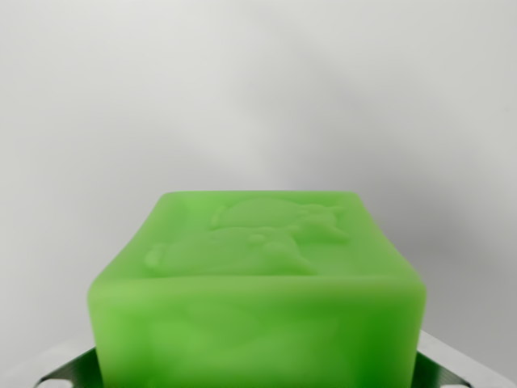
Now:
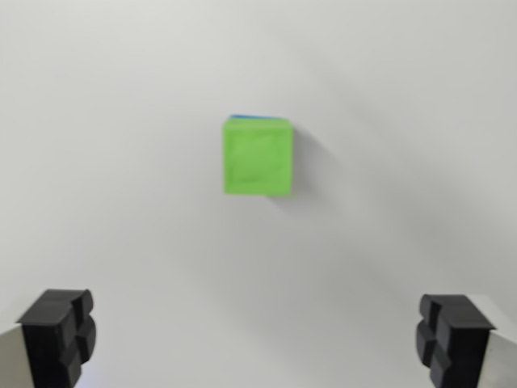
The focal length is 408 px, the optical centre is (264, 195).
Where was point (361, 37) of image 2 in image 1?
[460, 108]
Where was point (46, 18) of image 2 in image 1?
[20, 80]
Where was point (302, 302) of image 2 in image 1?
out of view
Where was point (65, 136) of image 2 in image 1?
[48, 236]
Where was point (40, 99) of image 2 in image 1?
[14, 189]
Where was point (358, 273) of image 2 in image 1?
out of view
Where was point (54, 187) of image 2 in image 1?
[34, 300]
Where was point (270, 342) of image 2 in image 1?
out of view
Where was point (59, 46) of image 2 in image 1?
[39, 119]
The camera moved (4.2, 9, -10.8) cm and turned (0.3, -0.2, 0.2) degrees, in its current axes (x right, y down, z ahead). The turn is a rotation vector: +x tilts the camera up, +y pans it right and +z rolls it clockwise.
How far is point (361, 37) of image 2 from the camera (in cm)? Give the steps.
In image 1: (460, 108)
Lens distortion: small
Corrected for the turn = (460, 108) rotated by (-0.3, 0.2, -0.2) degrees = (461, 109)
Parallax in x = 461 - 361 = 100 px
Pixels from centre = 461 - 264 = 197 px
Depth = (focal length * move right - pixels from centre * move ahead) / parallax = (408 * 4.2 - 197 * (-10.8)) / 100 = (1713.6 - (-2127.6)) / 100 = 3841.2 / 100 = 38.4 cm
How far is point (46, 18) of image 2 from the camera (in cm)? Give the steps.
In image 1: (20, 80)
Lens distortion: small
Corrected for the turn = (20, 80) rotated by (-0.3, 0.2, -0.2) degrees = (22, 83)
Parallax in y = 83 - 18 = 65 px
Pixels from centre = 83 - 195 = -112 px
Depth = (focal length * move down - pixels from centre * move ahead) / parallax = (408 * 9 - (-112) * (-10.8)) / 65 = (3672 - 1209.6) / 65 = 2462.4 / 65 = 37.9 cm
